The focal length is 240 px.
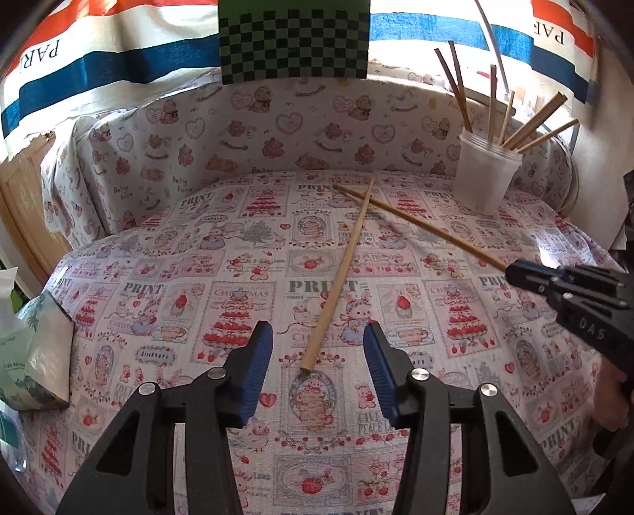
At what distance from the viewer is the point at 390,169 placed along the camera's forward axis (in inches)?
13.67

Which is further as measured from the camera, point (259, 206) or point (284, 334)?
point (259, 206)

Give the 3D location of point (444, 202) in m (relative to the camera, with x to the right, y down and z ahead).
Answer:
(0.177, -0.086, 0.293)

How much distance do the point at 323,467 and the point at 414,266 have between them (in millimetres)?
175

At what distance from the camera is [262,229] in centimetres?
24.0

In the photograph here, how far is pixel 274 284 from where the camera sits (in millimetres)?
191

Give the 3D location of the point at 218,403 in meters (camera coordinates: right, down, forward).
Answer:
(-0.030, 0.043, 0.062)

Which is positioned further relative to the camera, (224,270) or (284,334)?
(224,270)

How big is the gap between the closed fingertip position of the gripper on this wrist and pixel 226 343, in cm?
6.7

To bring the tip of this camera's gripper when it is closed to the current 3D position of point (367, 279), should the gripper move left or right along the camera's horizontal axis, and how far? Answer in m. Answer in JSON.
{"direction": "right", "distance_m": 0.043}

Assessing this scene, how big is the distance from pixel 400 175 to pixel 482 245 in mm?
168

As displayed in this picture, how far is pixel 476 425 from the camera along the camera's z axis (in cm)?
4.9

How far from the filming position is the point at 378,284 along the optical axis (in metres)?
0.19

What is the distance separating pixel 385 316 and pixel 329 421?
3.36 inches

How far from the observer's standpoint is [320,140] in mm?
307

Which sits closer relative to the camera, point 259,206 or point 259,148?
point 259,206

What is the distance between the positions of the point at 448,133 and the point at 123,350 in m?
0.48

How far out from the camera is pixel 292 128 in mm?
288

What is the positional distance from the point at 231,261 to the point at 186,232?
91mm

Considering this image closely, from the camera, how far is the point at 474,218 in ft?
0.89

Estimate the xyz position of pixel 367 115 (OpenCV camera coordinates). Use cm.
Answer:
(7.0, -20.3, 28.1)

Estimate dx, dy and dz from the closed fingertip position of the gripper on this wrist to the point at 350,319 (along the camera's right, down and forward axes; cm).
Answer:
(2.5, 0.4, 3.8)

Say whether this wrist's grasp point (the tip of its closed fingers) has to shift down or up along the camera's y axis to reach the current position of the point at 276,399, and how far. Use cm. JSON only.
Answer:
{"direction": "down", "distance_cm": 4.5}

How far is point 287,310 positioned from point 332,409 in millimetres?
78

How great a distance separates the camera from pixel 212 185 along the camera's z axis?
1.041 ft

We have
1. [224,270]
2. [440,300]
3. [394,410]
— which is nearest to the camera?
[394,410]

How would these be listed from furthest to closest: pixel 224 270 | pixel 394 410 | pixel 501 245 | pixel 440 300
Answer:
pixel 501 245 → pixel 224 270 → pixel 440 300 → pixel 394 410
